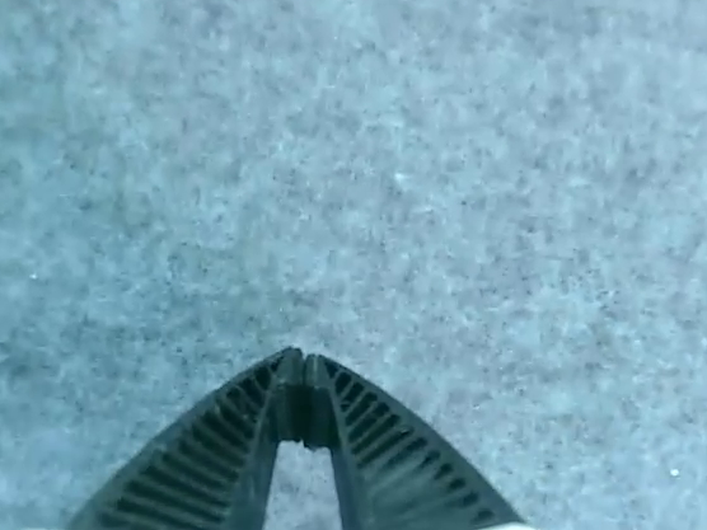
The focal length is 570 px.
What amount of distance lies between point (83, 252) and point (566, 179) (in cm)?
12.3

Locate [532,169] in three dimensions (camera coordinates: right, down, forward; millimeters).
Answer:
(47, -25, 151)

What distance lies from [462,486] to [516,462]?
0.191ft

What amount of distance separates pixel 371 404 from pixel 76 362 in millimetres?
72

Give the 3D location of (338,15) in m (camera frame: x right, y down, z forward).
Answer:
(-0.004, -0.066, 0.152)

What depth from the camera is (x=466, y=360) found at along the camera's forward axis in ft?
0.467

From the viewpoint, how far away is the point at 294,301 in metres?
0.140

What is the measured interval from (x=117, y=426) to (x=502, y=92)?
5.01 inches

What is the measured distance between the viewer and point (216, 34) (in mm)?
148

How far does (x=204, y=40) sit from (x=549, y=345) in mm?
117

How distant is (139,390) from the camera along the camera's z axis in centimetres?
13.3

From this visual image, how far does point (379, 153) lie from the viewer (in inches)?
5.80

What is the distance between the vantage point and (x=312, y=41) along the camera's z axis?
150 mm

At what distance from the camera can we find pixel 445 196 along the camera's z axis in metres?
0.148

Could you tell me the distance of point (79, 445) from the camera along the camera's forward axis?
131 mm

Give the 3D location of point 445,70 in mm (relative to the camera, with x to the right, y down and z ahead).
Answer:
(24, -52, 153)

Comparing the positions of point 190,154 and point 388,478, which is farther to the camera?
point 190,154

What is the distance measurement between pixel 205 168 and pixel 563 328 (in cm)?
9.9

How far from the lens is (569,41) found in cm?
15.7

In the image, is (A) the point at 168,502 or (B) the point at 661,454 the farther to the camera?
(B) the point at 661,454
